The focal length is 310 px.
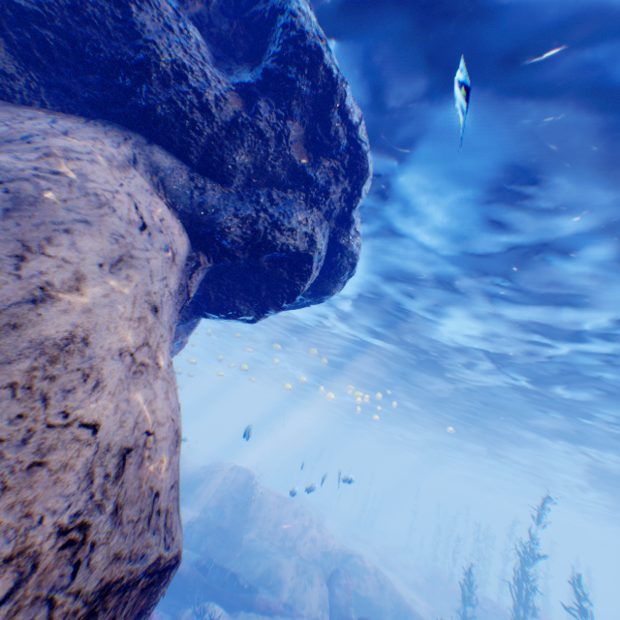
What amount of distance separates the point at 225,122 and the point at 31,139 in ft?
6.83

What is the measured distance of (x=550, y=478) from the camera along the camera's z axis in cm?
2803

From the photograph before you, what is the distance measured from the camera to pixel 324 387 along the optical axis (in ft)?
110

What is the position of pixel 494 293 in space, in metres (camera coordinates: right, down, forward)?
(5.86, -0.54, 9.85)

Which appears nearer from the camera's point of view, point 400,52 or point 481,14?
point 481,14

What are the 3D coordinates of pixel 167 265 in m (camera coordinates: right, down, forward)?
(-1.59, -0.49, 3.45)

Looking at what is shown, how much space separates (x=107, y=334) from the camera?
94.9 inches

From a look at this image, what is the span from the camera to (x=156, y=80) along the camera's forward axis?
12.2ft

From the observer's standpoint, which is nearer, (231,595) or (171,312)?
(171,312)

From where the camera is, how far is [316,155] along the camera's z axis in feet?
15.8

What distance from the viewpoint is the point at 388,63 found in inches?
223

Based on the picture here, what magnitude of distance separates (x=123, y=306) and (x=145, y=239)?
3.06 feet

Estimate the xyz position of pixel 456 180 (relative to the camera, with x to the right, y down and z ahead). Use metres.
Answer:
(3.36, -2.96, 7.11)

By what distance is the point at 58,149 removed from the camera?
292 centimetres

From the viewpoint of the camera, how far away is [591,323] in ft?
30.5

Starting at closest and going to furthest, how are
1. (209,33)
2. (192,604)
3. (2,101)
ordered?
(2,101), (209,33), (192,604)

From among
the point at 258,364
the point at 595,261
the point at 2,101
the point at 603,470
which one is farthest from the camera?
the point at 258,364

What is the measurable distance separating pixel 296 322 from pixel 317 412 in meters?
39.0

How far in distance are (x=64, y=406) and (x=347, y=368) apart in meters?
22.5

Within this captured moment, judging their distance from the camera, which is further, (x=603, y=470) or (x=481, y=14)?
(x=603, y=470)

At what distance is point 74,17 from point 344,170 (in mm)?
3693

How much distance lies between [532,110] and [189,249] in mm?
6271

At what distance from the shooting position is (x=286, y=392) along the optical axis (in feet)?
160
